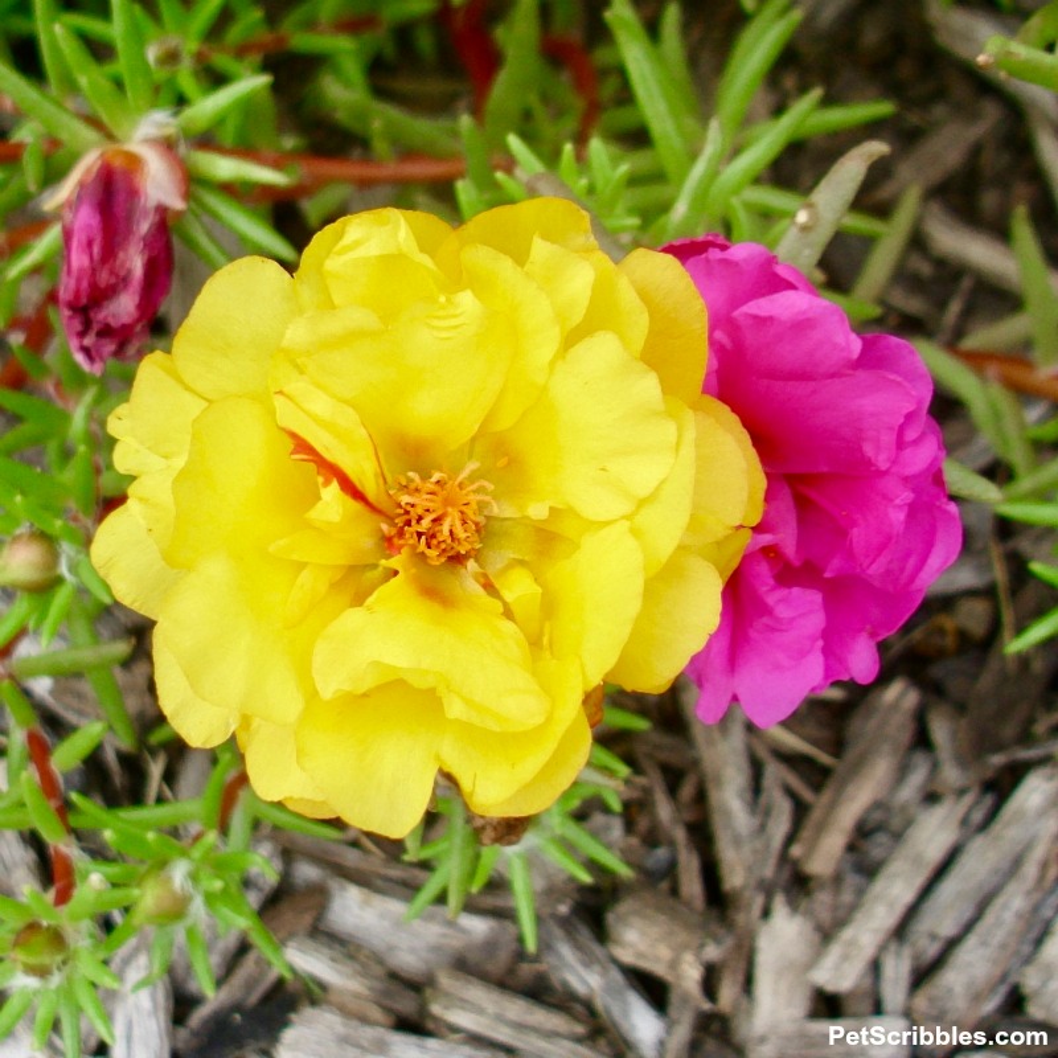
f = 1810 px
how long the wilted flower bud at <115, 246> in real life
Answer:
19 mm
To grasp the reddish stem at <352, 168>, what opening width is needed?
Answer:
2 mm
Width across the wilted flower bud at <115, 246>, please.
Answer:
9 mm
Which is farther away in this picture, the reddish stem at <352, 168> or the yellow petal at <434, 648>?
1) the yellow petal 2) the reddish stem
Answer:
2)
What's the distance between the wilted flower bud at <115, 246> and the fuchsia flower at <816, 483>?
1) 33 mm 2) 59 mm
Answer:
2)
